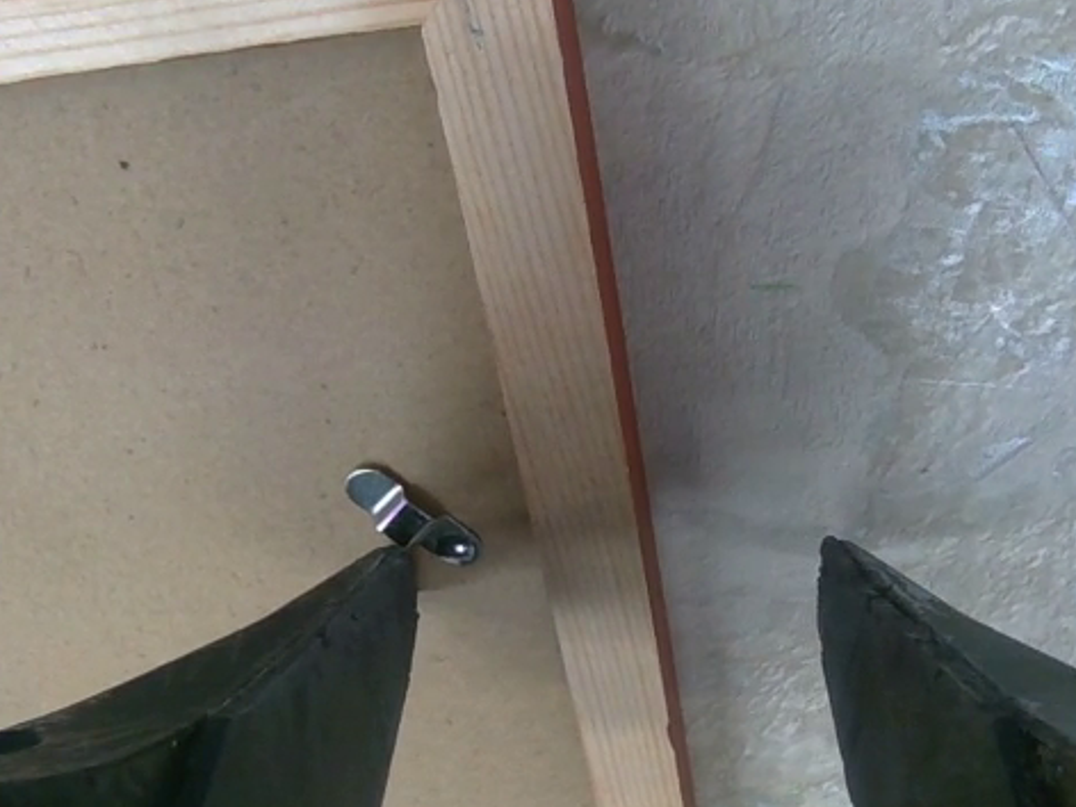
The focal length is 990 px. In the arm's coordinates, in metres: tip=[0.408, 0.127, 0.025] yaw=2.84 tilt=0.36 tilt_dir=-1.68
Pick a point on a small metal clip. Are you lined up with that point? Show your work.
Small metal clip: pixel (438, 534)
Going straight down, the gripper lands at: (609, 569)
Gap right in the picture: about -0.028 m
Gap up in the picture: about 0.001 m
Picture right, in the arm's axes = (cos(yaw), sin(yaw)) = (cos(2.84), sin(2.84)) = (-0.955, 0.297)
Picture up, in the arm's axes = (-sin(yaw), cos(yaw)) = (-0.297, -0.955)
Move = gap right * picture right + gap up * picture up = -0.028 * (-0.955, 0.297) + 0.001 * (-0.297, -0.955) = (0.026, -0.009) m
Target = tip + move = (0.408, 0.127) + (0.026, -0.009) = (0.434, 0.118) m
Distance to move = sqrt(0.026^2 + (-0.009)^2) = 0.028 m
Lined up (within 0.02 m)? 0.028 >= 0.02, so no
